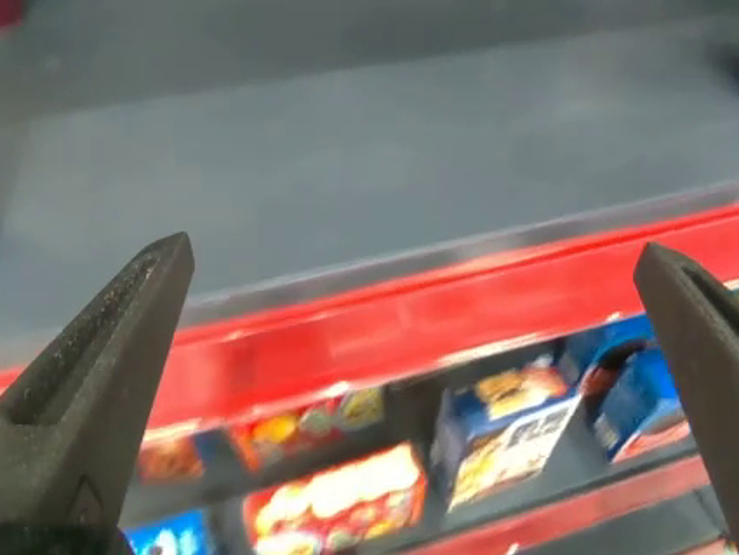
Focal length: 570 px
Between the spot at (44, 4) and the spot at (120, 420), how far is it?
a) 0.176 meters
b) 0.370 meters
Answer: b) 0.370 meters
Is the spot at (272, 148) nearer than 0.1 meters to the camera or not?
a) No
b) Yes
Answer: a) No
Please tell me whether the spot at (268, 209) or the spot at (120, 420) is farther from the camera.
a) the spot at (120, 420)
b) the spot at (268, 209)
Answer: b) the spot at (268, 209)
how much farther is the spot at (346, 449) compared to the spot at (44, 4)
a) 0.634 meters
b) 0.227 meters
c) 0.379 meters
d) 1.059 meters
Answer: b) 0.227 meters
Which is nearer to us in this shot, the spot at (197, 157) or the spot at (108, 265)?
a) the spot at (108, 265)
b) the spot at (197, 157)
Answer: a) the spot at (108, 265)
how far the spot at (197, 157) from the spot at (268, 209)
a) 0.051 meters
b) 0.111 meters
c) 0.034 meters
d) 0.075 meters
Answer: a) 0.051 meters
